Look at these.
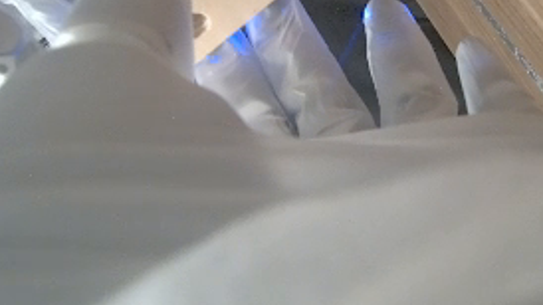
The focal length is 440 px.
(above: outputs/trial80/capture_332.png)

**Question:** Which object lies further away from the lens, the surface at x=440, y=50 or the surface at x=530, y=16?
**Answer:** The surface at x=440, y=50 lies farther out.

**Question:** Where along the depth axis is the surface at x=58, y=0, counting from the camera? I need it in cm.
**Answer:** The depth is 18.0 cm.

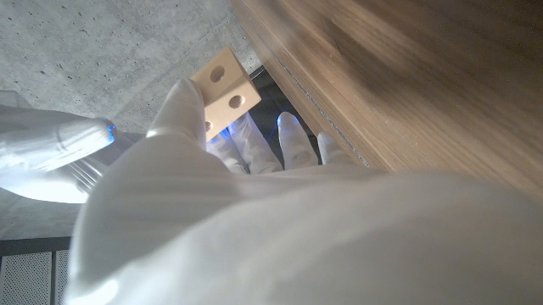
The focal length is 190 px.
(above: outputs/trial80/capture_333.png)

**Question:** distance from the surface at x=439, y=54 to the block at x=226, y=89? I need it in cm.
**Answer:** I get 12.3 cm.

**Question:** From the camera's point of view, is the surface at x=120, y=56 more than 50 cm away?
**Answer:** yes

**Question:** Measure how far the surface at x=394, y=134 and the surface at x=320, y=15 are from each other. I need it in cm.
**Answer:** Roughly 13.5 cm in a straight line.

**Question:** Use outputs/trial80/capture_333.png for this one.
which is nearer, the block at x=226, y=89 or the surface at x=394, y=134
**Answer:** The block at x=226, y=89 is nearer.

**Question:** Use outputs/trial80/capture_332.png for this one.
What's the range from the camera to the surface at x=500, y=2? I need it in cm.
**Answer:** Estimated at 28.1 cm.

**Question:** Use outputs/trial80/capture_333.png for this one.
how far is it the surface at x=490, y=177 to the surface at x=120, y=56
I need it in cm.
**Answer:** Straight line: 87.7 cm.

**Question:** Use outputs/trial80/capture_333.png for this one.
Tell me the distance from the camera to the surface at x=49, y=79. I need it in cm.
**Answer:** Depth: 59.3 cm.

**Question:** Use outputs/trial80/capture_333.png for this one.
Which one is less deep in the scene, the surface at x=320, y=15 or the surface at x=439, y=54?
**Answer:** The surface at x=439, y=54, it seems.

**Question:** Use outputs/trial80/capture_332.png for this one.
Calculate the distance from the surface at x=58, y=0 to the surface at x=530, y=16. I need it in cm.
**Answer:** It's about 25.1 cm.

